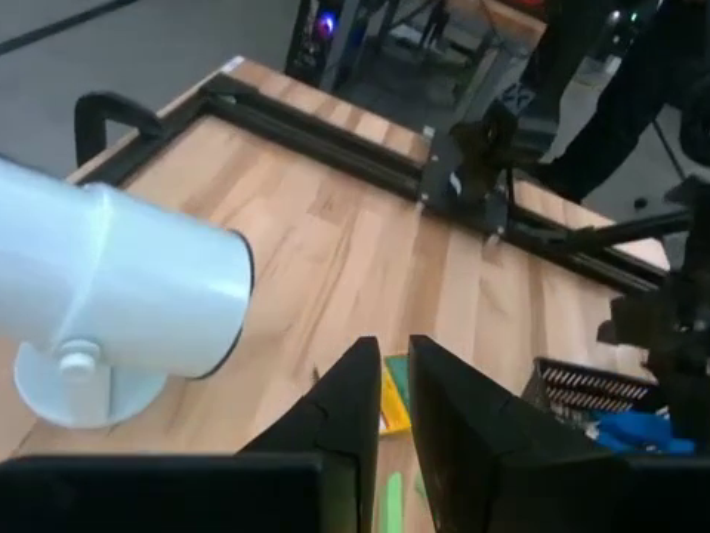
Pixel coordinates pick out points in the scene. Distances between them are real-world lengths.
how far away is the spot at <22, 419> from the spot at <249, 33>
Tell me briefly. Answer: Approximately 295.6 centimeters.
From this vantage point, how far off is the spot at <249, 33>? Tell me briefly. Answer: Roughly 284.2 centimeters.
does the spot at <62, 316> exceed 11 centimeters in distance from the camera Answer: yes
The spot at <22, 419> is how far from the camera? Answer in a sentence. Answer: Its depth is about 31.9 centimeters.
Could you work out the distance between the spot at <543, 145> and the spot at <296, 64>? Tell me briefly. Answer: Estimated: 218.6 centimeters.
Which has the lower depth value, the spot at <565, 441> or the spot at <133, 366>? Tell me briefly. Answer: The spot at <565, 441>, it seems.
